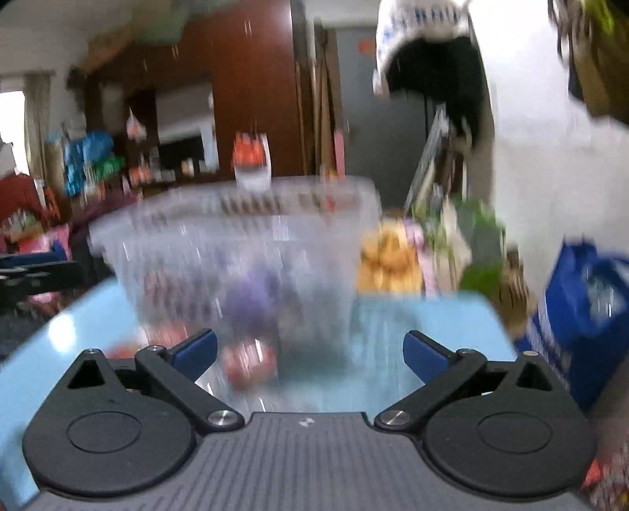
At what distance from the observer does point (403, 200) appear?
2624mm

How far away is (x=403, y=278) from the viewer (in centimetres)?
92.4

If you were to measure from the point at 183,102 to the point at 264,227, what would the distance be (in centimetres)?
337.6

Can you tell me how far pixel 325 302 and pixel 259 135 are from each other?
242.6 centimetres

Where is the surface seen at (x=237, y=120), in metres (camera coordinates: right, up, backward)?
(-0.644, 1.236, -2.308)

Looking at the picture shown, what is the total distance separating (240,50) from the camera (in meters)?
2.023

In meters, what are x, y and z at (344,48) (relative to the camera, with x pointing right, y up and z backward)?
(0.310, 1.954, -2.155)

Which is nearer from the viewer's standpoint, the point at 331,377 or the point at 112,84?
the point at 331,377

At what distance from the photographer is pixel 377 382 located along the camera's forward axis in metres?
0.215

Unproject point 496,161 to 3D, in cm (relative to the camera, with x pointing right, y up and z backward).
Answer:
(74.9, 40.3, -96.4)

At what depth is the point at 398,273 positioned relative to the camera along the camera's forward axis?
950 millimetres

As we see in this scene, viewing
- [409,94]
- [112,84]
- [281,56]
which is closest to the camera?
[409,94]

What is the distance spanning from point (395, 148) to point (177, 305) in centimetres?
262.8

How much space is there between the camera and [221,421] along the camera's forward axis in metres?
0.055

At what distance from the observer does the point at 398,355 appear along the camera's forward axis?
9.56 inches

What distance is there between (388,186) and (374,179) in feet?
0.470

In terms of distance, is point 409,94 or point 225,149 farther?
point 225,149

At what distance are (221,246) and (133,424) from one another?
16.5 cm

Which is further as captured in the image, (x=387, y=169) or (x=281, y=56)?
(x=387, y=169)

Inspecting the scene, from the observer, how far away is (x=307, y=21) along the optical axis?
2.246m

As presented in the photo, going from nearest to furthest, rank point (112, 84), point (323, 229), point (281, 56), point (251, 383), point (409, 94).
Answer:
1. point (323, 229)
2. point (251, 383)
3. point (409, 94)
4. point (281, 56)
5. point (112, 84)

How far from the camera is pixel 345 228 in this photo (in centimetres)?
18.4

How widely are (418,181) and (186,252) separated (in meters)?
1.843
